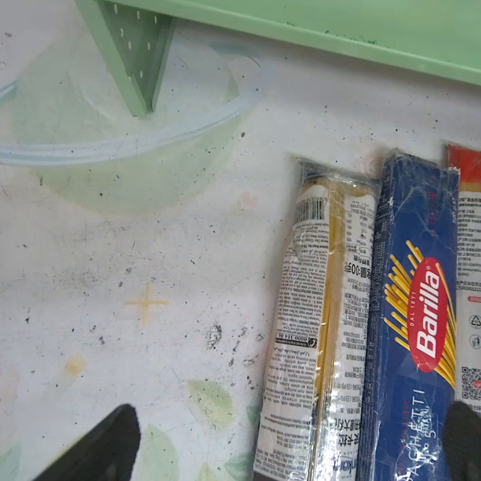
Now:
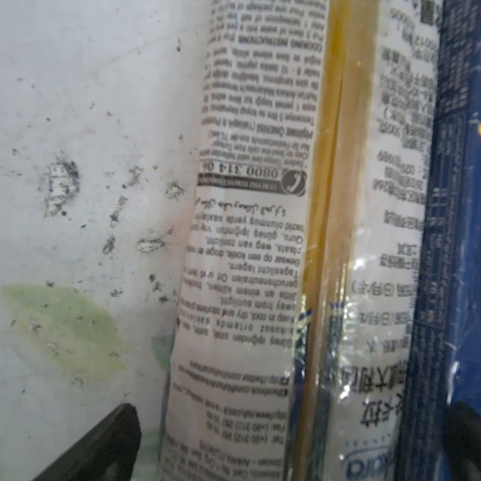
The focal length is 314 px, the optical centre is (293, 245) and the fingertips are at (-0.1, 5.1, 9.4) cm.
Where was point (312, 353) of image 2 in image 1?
[319, 412]
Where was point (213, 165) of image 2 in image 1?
[282, 335]
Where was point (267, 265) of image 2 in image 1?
[302, 375]
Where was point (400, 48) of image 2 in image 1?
[351, 292]
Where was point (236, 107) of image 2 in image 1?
[291, 313]
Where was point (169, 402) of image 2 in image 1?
[259, 433]
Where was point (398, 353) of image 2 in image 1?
[354, 414]
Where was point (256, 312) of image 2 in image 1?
[297, 394]
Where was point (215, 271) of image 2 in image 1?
[282, 377]
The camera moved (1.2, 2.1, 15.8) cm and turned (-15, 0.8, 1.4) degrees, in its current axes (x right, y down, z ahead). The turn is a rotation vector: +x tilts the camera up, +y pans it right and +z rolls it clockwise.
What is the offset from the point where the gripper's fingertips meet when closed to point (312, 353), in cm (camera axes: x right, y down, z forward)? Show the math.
Same point in image 1: (319, 412)
Lens distortion: small, but non-square pixels can throw off triangulation
Estimated depth: about 8.6 cm
Right of the camera: about 0.5 cm
Down from the camera: about 2.8 cm
Offset = (right, down, depth) - fingertips = (0.5, 2.8, 8.6) - (-0.1, 5.1, 9.4) = (0.6, -2.3, -0.8) cm
Between the fingers? no
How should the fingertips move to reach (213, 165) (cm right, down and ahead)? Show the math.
Same point in image 1: (282, 335)
Lens distortion: small, but non-square pixels can throw off triangulation
Estimated depth: about 8.7 cm
Right of the camera = (x - centre x) * depth / focal length = (213 - 293) * 8.7 / 314 = -2.2 cm
Down from the camera = (y - centre y) * depth / focal length = (165 - 245) * 8.7 / 314 = -2.2 cm
Offset = (right, down, depth) - fingertips = (-2.2, -2.2, 8.7) - (-0.1, 5.1, 9.4) = (-2.1, -7.3, -0.7) cm
Between the fingers? no
